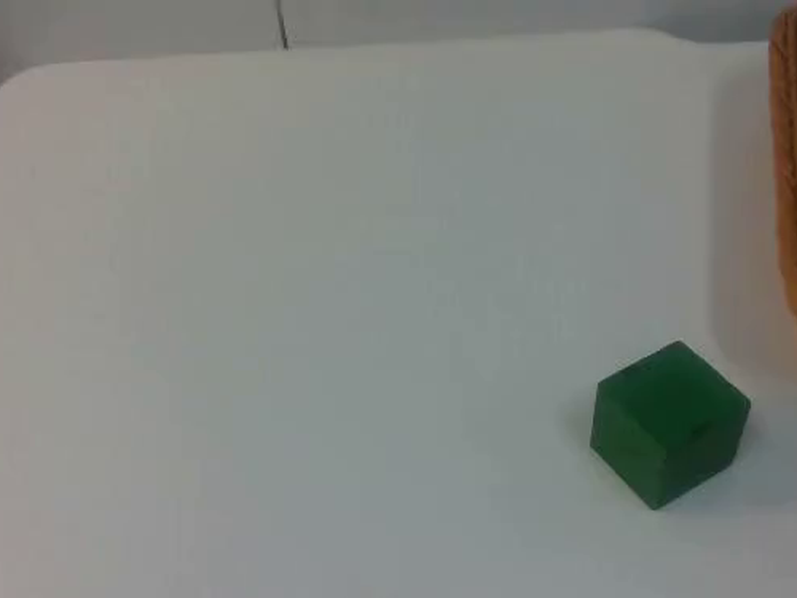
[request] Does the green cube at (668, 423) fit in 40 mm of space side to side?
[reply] No
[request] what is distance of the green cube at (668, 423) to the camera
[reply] Around 435 mm
